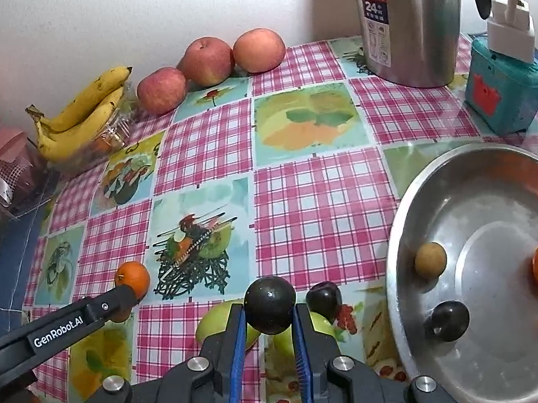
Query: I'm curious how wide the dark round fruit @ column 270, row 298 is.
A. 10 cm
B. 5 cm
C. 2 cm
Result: C
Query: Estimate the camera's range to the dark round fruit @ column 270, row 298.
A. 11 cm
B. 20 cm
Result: A
